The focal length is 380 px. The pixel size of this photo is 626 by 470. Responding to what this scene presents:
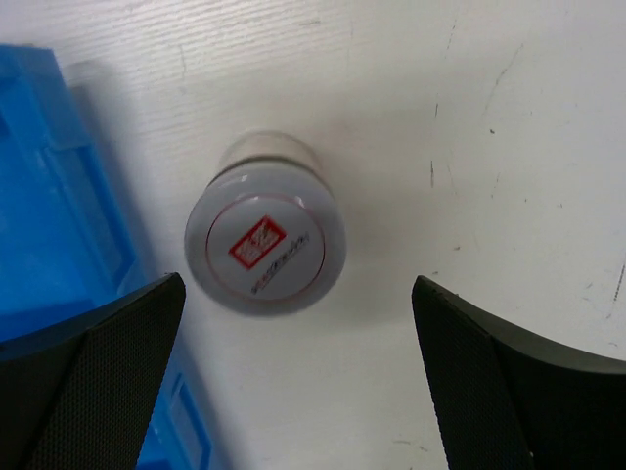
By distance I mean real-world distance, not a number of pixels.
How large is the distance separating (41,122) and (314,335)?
20.2 cm

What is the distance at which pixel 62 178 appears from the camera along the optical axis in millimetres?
167

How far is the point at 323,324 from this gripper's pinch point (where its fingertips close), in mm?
131

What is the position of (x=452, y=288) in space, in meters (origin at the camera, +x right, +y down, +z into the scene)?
(0.099, 0.034, 0.271)

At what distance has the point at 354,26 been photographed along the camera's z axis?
20.2 cm

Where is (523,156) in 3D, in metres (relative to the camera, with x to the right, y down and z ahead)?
(0.131, -0.053, 0.237)

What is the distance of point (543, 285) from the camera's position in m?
0.276

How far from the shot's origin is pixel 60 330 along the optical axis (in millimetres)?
90

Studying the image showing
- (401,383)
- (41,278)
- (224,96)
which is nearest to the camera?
(224,96)

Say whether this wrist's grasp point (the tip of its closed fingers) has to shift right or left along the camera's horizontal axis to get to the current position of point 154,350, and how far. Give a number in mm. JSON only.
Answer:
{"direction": "left", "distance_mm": 45}

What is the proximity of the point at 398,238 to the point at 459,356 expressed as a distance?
0.505 ft

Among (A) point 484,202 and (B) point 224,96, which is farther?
(A) point 484,202

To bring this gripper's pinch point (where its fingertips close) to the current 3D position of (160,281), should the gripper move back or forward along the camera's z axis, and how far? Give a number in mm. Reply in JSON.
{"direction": "back", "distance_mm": 18}

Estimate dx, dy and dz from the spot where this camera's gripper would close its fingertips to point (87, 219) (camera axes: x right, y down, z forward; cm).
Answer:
(-10.0, -2.6, 2.9)

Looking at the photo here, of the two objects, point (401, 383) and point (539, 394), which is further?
point (401, 383)

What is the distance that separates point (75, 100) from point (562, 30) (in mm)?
270

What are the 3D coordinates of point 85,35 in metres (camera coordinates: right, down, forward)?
(-0.116, -0.104, 0.192)

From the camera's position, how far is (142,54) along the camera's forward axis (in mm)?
198

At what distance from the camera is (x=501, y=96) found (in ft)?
0.728

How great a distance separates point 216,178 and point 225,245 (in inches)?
1.00

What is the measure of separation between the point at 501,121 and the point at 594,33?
6.5 centimetres

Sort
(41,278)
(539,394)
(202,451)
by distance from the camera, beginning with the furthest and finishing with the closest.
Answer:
(202,451) > (41,278) > (539,394)

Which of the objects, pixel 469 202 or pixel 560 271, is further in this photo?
pixel 560 271

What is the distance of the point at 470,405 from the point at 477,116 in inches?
7.21

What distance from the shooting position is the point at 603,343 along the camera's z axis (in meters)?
0.303

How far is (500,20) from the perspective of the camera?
0.206 m

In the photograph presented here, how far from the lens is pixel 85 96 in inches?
8.00
